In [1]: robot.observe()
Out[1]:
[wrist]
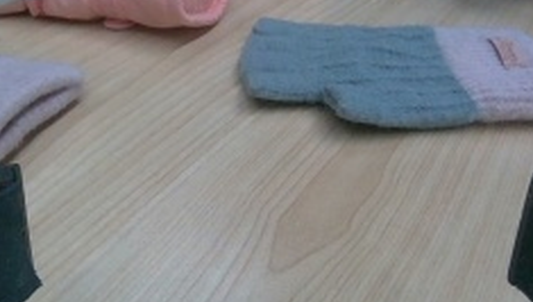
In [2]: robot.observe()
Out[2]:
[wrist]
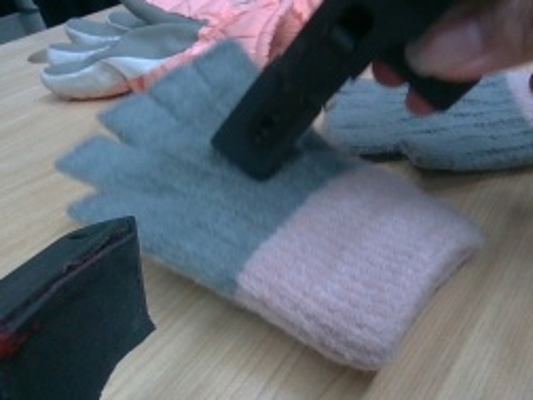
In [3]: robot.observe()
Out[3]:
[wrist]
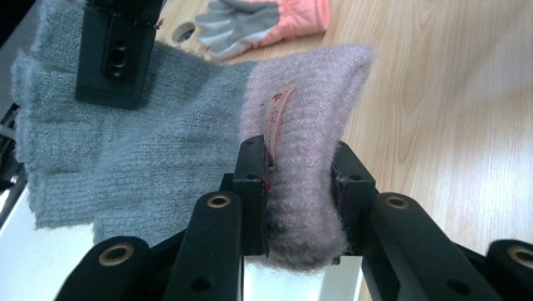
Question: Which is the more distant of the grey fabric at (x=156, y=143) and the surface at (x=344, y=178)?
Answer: The grey fabric at (x=156, y=143)

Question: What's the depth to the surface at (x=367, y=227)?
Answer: 7.7 centimeters

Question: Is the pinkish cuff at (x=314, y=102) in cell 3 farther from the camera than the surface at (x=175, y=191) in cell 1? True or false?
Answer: False

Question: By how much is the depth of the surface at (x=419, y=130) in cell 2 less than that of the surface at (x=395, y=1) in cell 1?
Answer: 12.9 centimeters

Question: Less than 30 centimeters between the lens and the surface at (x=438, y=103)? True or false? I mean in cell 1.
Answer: True

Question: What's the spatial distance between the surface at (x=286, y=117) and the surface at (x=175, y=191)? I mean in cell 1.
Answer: 7.1 centimeters

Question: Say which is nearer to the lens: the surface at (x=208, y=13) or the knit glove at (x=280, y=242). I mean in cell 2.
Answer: The knit glove at (x=280, y=242)

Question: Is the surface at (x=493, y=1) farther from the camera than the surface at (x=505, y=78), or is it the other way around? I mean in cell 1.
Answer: The surface at (x=493, y=1)

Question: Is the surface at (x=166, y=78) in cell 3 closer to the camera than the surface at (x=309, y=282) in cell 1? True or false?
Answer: True

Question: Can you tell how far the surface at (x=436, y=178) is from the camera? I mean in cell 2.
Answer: 21.1 centimeters

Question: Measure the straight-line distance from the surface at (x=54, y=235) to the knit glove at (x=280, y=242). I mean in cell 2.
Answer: 12.1 centimeters

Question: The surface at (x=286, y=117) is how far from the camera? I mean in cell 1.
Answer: 23.2 centimeters

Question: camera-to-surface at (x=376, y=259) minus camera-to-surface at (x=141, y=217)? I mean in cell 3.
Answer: -3.2 centimeters

